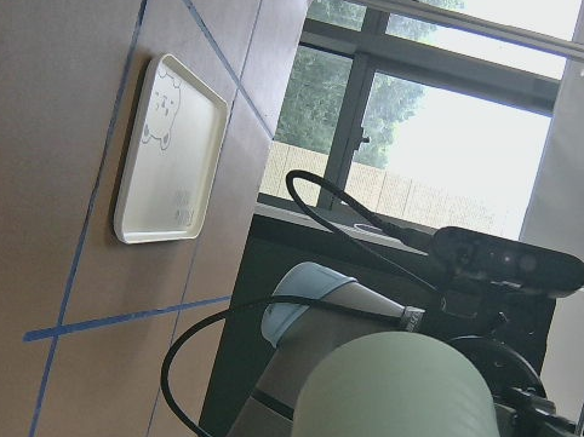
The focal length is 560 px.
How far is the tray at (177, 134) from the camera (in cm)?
72.6
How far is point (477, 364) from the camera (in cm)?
29.9
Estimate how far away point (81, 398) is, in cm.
66.6
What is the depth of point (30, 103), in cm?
43.5
